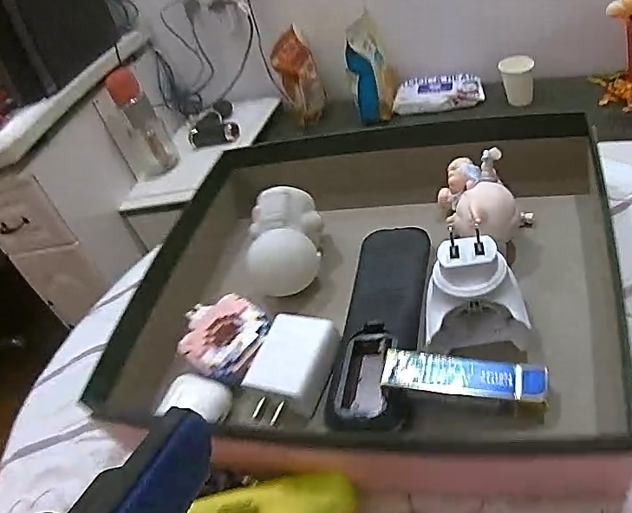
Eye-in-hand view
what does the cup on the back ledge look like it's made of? Paper, by the look of it.
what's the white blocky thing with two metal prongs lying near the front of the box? It's a plug-in charger.
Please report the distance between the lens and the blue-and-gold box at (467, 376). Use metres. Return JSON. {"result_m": 0.240}
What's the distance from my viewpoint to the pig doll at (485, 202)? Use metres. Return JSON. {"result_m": 0.293}
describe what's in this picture A shallow open box with a dark rim holds small items like figurines, plugs, a long black object and a shiny blue-and-gold carton, with bags, a cup and cables behind it.
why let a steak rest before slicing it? Resting helps the meat hold onto its juices when you cut it.
